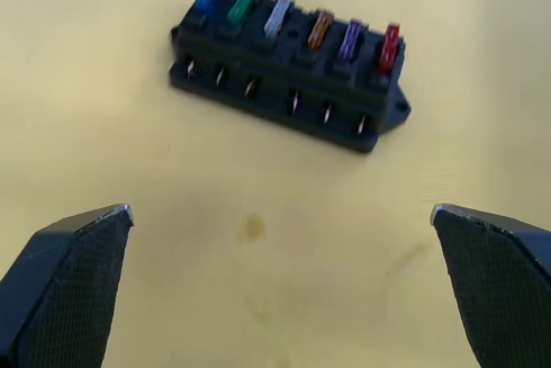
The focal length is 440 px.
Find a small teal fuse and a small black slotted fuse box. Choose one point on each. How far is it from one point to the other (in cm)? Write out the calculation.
Small teal fuse: pixel (205, 0), depth ≈ 18.0 cm
Small black slotted fuse box: pixel (315, 73), depth ≈ 17.0 cm
Difference in the image plane ≈ 5.4 cm
Depth difference = 18.0 - 17.0 = 1.0 cm
Straight-line distance = √(difference in the image plane² + depth difference²) = √(5.4² + 1.0²) = 5.5 cm
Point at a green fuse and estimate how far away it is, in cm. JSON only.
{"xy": [237, 11], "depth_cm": 17.5}
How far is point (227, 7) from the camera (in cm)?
18.3
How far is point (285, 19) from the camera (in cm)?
17.9
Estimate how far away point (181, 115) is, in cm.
19.2
